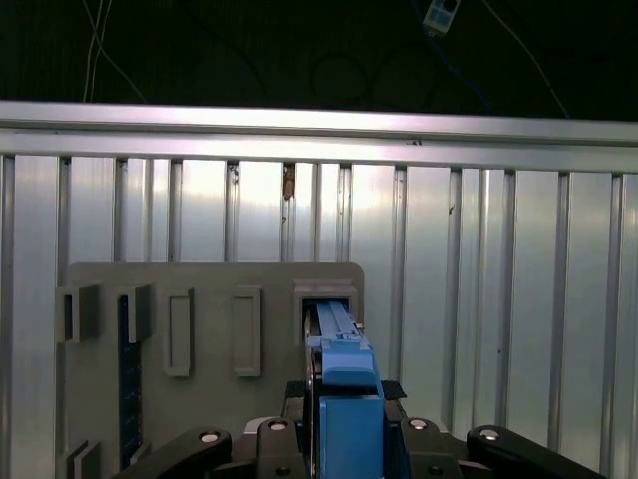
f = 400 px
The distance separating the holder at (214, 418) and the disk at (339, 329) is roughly 15.4 cm.
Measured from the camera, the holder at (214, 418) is 27.3 cm away.
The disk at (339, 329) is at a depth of 17.2 cm.
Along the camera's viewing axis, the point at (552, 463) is 9.6 cm out.
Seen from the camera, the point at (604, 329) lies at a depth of 29.0 cm.
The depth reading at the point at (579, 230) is 28.8 cm.
